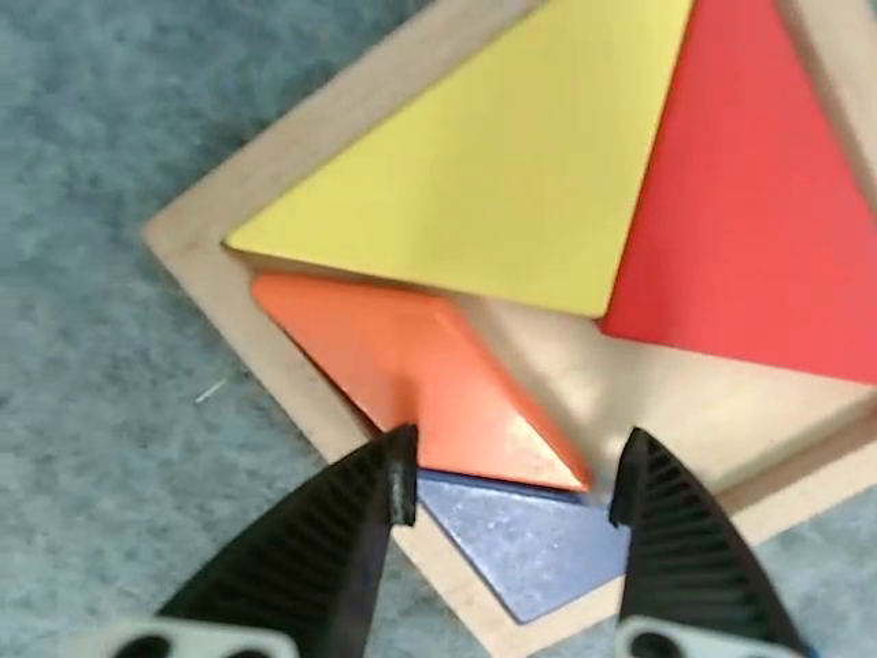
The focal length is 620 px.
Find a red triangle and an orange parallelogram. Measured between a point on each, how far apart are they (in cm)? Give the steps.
Red triangle: pixel (754, 206), depth ≈ 10.6 cm
Orange parallelogram: pixel (426, 369), depth ≈ 11.6 cm
Difference across the image ≈ 6.3 cm
Depth difference = 11.6 - 10.6 = 1.0 cm
Total distance = √(difference across the image² + depth difference²) = √(6.3² + 1.0²) = 6.4 cm
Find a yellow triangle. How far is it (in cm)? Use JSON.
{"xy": [520, 165], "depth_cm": 10.3}
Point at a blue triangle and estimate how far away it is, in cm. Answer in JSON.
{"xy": [529, 542], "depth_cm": 12.8}
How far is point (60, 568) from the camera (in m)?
0.141
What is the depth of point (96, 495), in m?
0.135
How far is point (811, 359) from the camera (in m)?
0.115
